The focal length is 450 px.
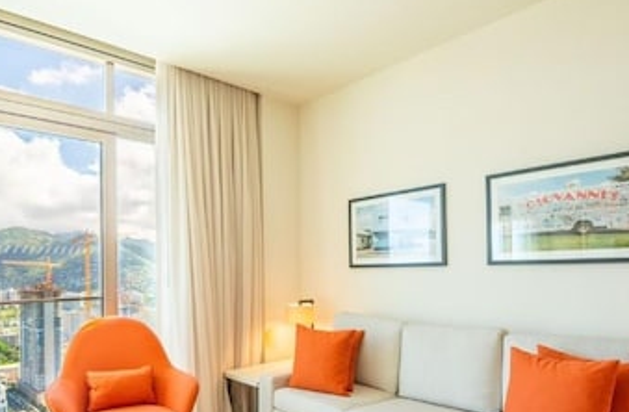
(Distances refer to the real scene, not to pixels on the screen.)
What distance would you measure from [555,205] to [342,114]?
1.81m

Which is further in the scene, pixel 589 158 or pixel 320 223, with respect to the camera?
pixel 320 223

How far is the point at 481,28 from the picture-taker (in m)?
3.08

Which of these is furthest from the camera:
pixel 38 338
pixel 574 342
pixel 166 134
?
pixel 166 134

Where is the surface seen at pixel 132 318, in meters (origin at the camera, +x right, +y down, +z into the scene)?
(-1.28, 0.79, 2.95)

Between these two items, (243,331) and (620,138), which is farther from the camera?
(243,331)

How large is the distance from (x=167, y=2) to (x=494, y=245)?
235 centimetres

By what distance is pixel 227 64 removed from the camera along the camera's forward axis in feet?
11.1

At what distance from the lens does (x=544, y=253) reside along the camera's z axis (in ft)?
8.61

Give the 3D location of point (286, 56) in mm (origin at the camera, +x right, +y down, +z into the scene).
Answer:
(-215, -996, 3313)

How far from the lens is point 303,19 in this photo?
288 cm

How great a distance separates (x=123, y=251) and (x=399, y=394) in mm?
2149

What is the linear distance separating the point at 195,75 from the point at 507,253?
2498mm

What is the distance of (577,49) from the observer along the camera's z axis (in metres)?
2.69

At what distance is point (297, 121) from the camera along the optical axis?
4.25 meters

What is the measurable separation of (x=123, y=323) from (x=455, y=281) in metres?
2.19

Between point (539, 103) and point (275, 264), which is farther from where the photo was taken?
point (275, 264)

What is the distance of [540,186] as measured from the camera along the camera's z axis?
269 cm

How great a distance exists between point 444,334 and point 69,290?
2.45 metres

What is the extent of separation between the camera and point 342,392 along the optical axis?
8.86ft

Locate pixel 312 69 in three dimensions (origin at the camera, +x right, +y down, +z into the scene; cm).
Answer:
(-4, -97, 354)

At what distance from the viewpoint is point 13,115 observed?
2764 mm

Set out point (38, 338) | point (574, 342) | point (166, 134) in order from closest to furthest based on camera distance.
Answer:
1. point (574, 342)
2. point (38, 338)
3. point (166, 134)
